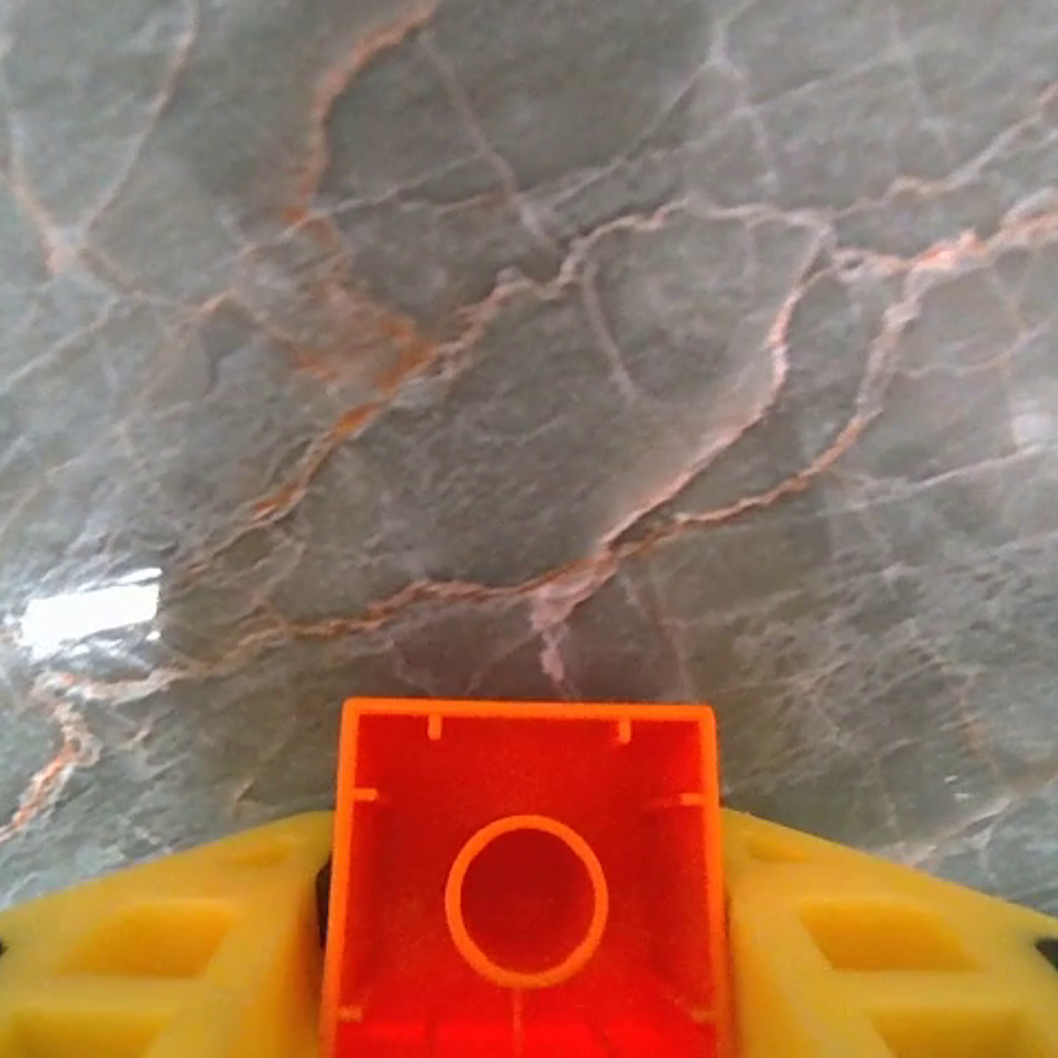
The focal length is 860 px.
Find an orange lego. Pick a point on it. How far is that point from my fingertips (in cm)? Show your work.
Where the fingertips would meet: pixel (517, 845), depth ≈ 9.3 cm
Orange lego: pixel (527, 904), depth ≈ 7.7 cm
Forward = object depth − fingertip depth = 7.7 − 9.3 = -1.6 cm
Right of the fingertips ≈ 0.1 cm
Down from the fingertips ≈ -0.1 cm
Total distance = √(forward² + right² + down²) = √((-1.6)² + 0.1² + (-0.1)²) = 1.6 cm
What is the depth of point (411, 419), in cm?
7.1
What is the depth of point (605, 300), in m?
0.067
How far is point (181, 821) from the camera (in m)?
0.090
